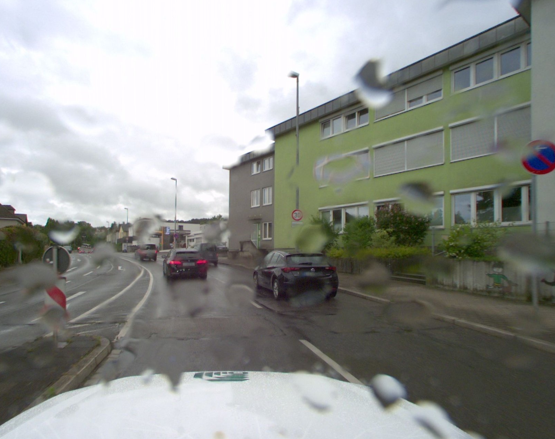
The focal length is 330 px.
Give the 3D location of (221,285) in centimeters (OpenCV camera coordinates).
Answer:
(-253, 281, 1415)

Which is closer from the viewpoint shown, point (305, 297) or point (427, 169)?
point (305, 297)

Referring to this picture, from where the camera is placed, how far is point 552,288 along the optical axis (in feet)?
29.3

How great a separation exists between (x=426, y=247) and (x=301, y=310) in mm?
12027

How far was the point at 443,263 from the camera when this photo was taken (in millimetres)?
11724

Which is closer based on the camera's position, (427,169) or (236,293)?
(236,293)

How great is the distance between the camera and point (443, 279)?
38.3 feet

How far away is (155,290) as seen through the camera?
11151 mm

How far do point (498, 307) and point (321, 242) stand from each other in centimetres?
1313

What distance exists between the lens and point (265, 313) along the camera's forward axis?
24.5ft

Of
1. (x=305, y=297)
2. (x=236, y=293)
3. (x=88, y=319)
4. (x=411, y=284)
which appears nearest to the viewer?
(x=88, y=319)

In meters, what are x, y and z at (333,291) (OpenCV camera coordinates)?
(1.38, 1.90, 9.09)

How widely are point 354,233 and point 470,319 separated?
1100cm

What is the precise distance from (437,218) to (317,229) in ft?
19.8

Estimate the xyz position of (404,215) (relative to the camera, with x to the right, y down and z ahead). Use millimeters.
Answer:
(5693, -103, 16926)

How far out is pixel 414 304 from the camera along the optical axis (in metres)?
8.55

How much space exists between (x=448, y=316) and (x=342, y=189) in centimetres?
1610

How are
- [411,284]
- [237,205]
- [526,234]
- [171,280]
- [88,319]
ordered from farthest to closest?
[237,205] → [526,234] → [171,280] → [411,284] → [88,319]

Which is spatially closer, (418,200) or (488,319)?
(488,319)

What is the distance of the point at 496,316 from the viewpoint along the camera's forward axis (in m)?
7.07

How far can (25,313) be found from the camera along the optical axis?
4.07m

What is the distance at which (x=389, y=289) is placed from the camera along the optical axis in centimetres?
1116

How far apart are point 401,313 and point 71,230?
680 centimetres
